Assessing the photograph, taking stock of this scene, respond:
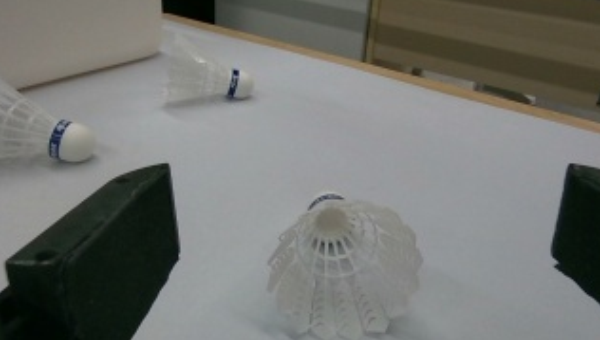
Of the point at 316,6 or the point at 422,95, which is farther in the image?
the point at 316,6

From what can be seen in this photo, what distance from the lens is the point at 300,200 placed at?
0.260m

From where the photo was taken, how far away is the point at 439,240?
0.231 meters

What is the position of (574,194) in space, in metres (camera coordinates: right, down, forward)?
(0.058, 0.005, 0.083)

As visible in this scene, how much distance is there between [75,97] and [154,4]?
0.472 ft

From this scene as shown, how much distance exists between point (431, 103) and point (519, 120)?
0.085m

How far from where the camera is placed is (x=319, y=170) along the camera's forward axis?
29.2 centimetres

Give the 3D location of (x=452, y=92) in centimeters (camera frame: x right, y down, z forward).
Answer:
(18.9, -9.6, 49.5)

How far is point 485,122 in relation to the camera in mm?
379

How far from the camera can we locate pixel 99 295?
0.067 m

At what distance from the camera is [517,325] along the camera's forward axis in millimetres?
183

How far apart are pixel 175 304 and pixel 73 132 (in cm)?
14.9

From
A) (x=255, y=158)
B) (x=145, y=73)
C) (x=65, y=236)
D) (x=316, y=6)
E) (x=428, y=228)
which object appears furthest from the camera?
(x=316, y=6)

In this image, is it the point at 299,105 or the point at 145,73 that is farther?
the point at 145,73

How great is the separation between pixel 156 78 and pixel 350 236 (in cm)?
30.1

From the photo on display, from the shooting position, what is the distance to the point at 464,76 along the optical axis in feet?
4.649

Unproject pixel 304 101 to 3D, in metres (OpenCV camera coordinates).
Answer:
(0.005, -0.066, 0.397)

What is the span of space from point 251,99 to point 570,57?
1226mm

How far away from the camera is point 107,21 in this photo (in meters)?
0.413

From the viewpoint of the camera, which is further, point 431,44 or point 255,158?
point 431,44

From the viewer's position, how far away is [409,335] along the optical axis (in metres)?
0.178

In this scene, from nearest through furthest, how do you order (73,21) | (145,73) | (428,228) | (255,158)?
(428,228) < (255,158) < (73,21) < (145,73)

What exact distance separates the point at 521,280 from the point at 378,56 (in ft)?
4.807
